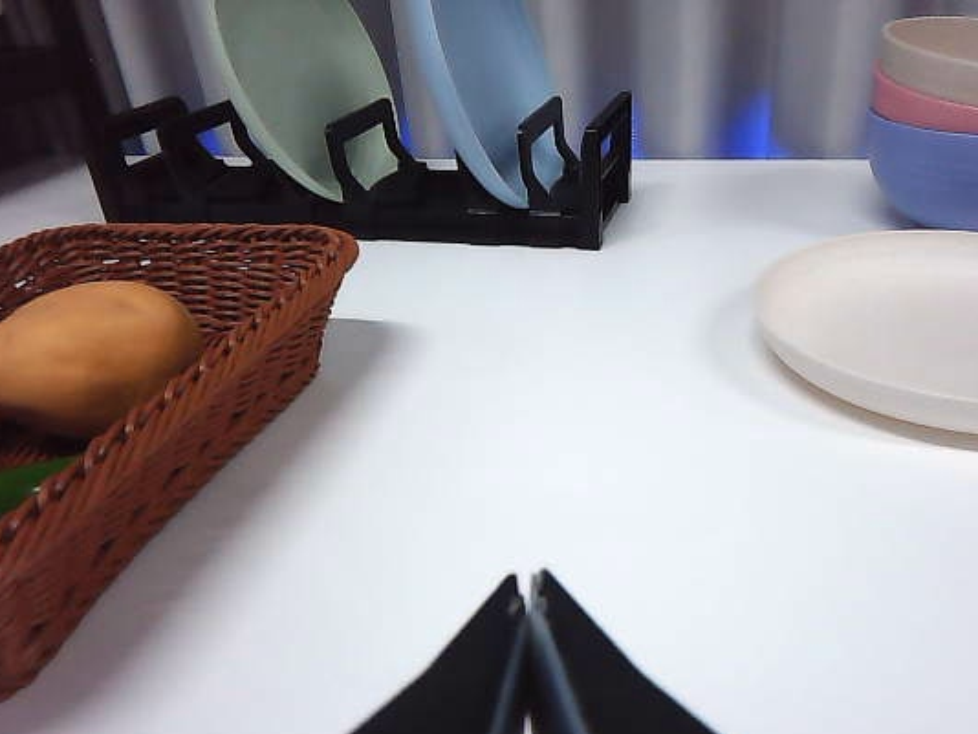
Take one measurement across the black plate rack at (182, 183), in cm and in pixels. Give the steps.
True size: about 40.3 cm
Edge pixels: (92, 176), (629, 170)
Size in pixels = sqrt((629 - 92)^2 + (176 - 170)^2) = 537 px
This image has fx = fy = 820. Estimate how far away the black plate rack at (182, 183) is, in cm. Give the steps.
Distance from the camera = focal length * true size / size in pixels = 820 * 40.3 / 537 = 61.5 cm
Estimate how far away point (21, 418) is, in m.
0.327
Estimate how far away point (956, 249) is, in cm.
46.9
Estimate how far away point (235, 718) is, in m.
0.248
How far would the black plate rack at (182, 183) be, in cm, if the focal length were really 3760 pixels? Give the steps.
Distance from the camera = focal length * true size / size in pixels = 3760 * 40.3 / 537 = 282.2 cm
